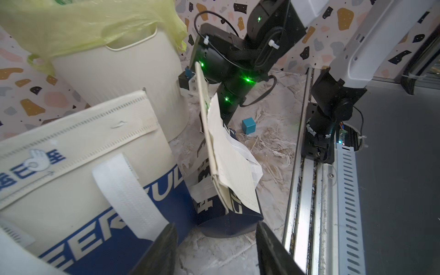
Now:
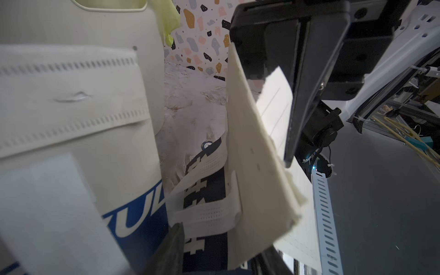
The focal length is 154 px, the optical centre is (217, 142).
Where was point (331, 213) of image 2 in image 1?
[356, 186]
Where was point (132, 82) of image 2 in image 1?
[145, 109]
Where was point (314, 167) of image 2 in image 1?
[341, 141]
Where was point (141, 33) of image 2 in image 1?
[157, 52]
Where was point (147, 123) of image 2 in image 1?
[158, 130]
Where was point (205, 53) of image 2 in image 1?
hidden
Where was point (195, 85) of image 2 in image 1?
hidden
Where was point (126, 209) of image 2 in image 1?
[156, 183]
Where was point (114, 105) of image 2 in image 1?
[138, 124]
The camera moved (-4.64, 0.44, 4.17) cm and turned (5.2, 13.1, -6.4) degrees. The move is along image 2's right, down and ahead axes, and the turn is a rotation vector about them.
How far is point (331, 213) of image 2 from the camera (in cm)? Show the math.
Match in image 1: (356, 186)
Lens distortion: small, but non-square pixels can throw off triangulation
Depth ~ 34.0 cm
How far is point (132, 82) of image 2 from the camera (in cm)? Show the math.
Match in image 1: (145, 109)
Lens distortion: small
With the camera's turn undone = (145, 109) rotated by (-5.2, -13.1, 6.4) degrees = (102, 109)
Shift in x = 102 - 132 = -30 px
Pixels from centre = 102 - 217 = -115 px
Depth = (focal length * move right - pixels from centre * move ahead) / shift = (154 * (-4.64) - (-115) * 4.17) / (-30) = (-714.56 - (-479.55)) / (-30) = -235.01 / (-30) = 7.8 cm
